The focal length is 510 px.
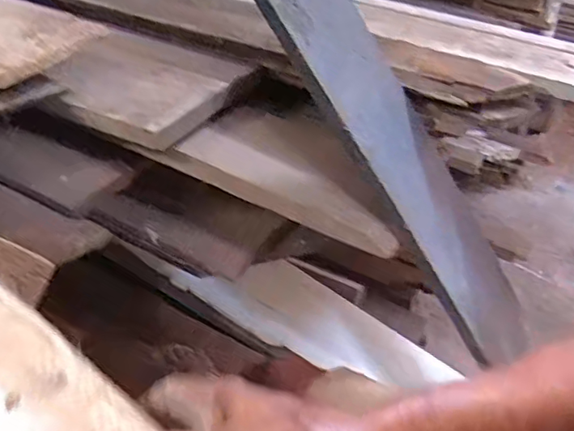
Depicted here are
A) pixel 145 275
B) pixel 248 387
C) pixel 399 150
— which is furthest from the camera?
pixel 145 275

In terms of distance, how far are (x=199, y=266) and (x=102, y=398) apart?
701 millimetres

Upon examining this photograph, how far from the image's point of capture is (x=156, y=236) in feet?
3.449

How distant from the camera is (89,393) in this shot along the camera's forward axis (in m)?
0.334

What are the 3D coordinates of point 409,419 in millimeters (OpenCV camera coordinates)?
(72, 118, 302)

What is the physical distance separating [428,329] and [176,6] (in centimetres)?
122.6

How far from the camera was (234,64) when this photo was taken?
0.902 meters

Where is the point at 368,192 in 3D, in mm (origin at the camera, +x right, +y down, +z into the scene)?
(113, -32, 696)

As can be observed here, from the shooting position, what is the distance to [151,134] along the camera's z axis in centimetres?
75.6

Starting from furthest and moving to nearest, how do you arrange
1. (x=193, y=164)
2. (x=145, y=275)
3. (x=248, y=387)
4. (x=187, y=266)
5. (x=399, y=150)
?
(x=145, y=275), (x=187, y=266), (x=193, y=164), (x=399, y=150), (x=248, y=387)

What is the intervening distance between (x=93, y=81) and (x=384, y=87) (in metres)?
0.463

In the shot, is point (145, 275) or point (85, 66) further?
point (145, 275)

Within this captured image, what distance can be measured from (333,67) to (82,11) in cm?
57.3

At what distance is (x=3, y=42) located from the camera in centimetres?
76.0

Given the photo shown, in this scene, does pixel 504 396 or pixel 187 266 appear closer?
pixel 504 396

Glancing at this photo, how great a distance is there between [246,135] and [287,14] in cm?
27.0

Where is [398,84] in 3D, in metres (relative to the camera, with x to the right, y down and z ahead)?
(0.171, -0.200, 0.758)

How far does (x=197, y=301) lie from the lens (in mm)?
1348

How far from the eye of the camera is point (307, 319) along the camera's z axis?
1.377 meters

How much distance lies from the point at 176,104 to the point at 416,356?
1062 millimetres

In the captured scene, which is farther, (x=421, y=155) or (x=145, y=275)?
(x=145, y=275)

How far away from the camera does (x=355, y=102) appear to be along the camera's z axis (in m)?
0.659

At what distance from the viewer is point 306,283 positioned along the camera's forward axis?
58.29 inches
